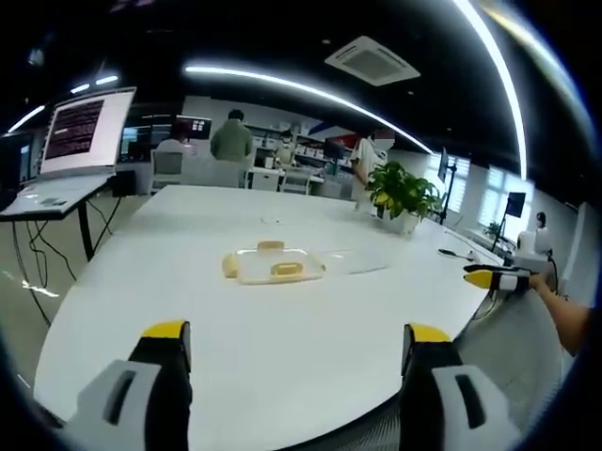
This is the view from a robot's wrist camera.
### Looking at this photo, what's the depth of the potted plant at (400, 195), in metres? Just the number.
0.794

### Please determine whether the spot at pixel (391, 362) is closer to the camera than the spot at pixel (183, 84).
Yes.

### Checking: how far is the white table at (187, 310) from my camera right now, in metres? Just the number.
0.232

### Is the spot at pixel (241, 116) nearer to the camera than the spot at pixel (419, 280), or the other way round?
spot at pixel (419, 280)

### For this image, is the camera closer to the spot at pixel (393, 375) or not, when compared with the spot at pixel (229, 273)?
Yes.

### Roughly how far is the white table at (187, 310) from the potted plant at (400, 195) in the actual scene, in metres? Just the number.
0.876

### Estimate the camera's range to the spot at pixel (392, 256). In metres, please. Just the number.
0.576

